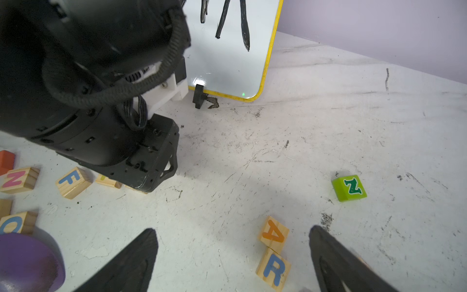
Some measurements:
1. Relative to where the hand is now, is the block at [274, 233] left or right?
Confirmed: right.
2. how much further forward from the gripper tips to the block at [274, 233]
7.2 centimeters in the pointing direction.
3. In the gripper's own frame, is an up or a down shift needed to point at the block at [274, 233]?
It's down in the gripper's frame.
